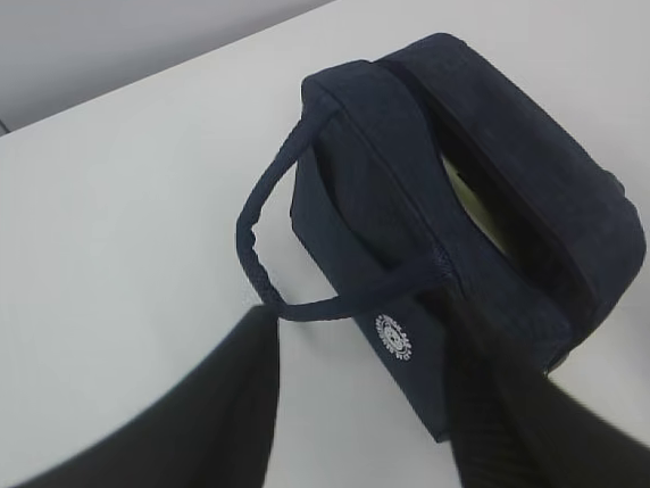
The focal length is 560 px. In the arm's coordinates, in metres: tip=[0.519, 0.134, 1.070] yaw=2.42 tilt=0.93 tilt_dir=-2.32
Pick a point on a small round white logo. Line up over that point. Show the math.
Small round white logo: at (390, 331)
Going straight down, the gripper lands at: (339, 485)
Error right in the image ≈ 0.032 m
Error up in the image ≈ 0.084 m
Image right, in the arm's axes = (cos(yaw), sin(yaw)) = (cos(2.42), sin(2.42)) = (-0.751, 0.661)
Image up, in the arm's axes = (-sin(yaw), cos(yaw)) = (-0.661, -0.751)
Move = error right · image right + error up · image up = 0.032 · (-0.751, 0.661) + 0.084 · (-0.661, -0.751) = (-0.080, -0.042) m
Goal = tip + move = (0.519, 0.134) + (-0.080, -0.042) = (0.439, 0.092) m
Distance to move = √((-0.080)² + (-0.042)²) = 0.090 m
Already lined up (within 0.02 m)? 0.090 ≥ 0.02, so no
